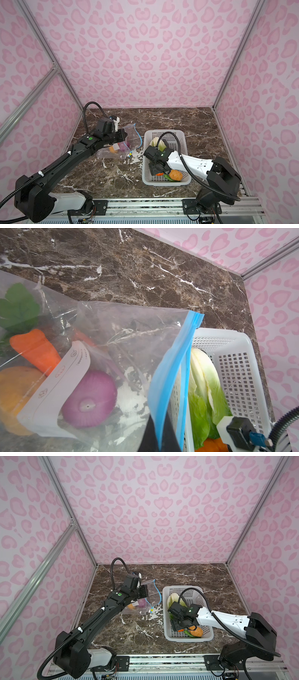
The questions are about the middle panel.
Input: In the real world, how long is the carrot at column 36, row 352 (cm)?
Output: 6.6 centimeters
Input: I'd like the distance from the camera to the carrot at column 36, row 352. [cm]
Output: 18.4 centimeters
